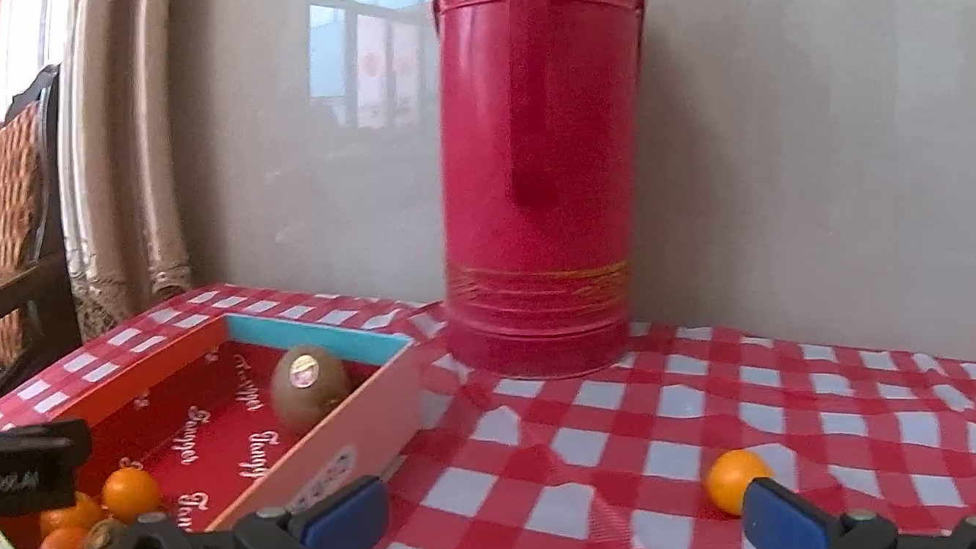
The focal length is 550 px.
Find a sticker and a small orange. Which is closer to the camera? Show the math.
Sticker: at (306, 369), depth ≈ 30.4 cm
Small orange: at (726, 482), depth ≈ 26.0 cm
Compare the depths: 26.0 < 30.4
Closer: small orange
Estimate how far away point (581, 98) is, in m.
0.331
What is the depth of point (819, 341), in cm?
49.0
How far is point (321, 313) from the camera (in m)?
0.522
